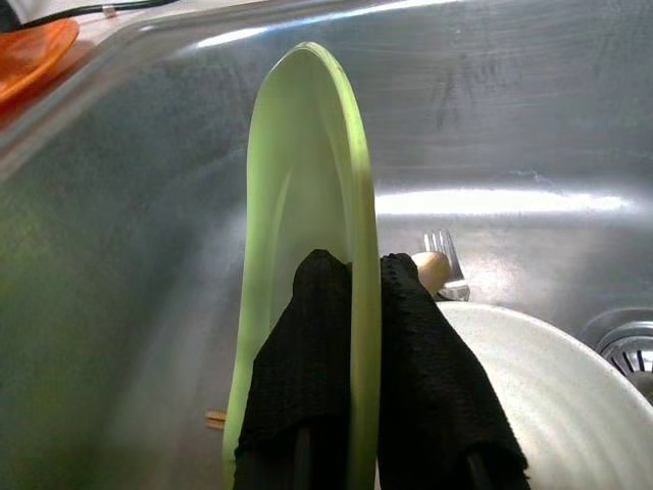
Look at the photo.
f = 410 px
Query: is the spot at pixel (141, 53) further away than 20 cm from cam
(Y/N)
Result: Y.
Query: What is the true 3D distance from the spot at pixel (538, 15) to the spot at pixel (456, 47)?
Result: 5.2 cm.
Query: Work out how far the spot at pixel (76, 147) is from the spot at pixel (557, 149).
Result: 33.7 cm.
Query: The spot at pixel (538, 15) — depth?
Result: 26.0 cm.
